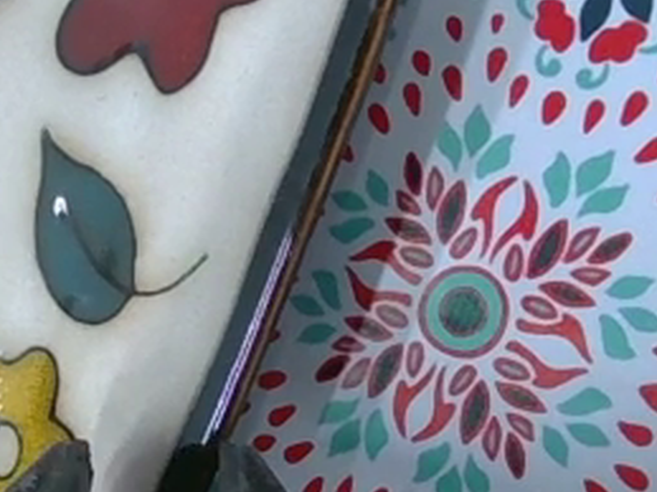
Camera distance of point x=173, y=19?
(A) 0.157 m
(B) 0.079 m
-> A
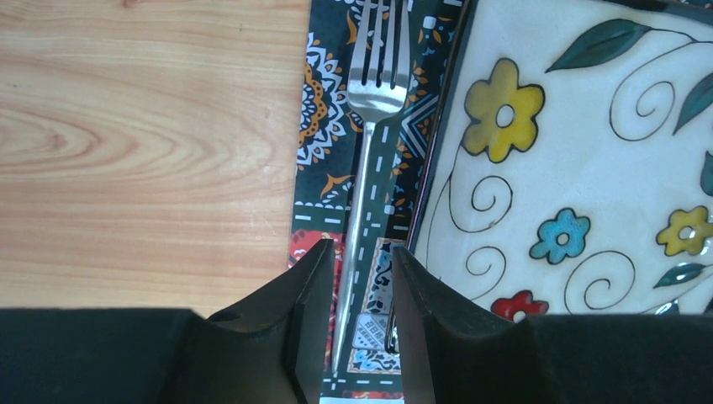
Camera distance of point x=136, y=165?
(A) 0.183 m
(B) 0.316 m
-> A
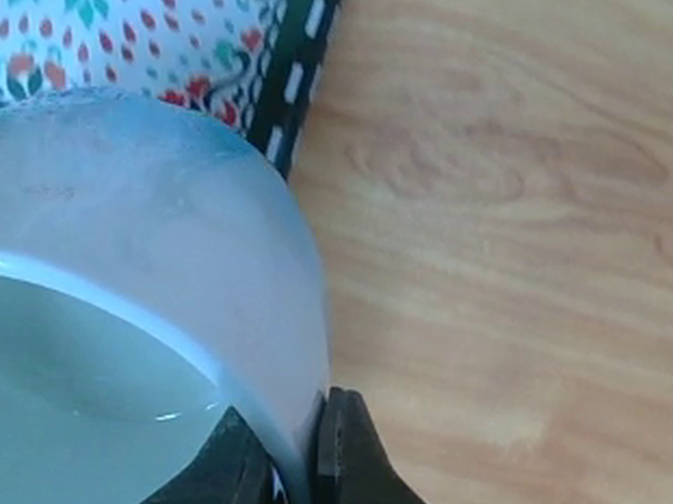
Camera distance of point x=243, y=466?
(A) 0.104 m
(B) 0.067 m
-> A
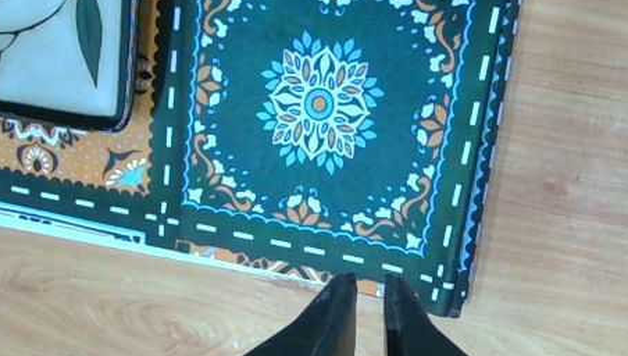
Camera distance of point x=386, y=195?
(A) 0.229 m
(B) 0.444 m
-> A
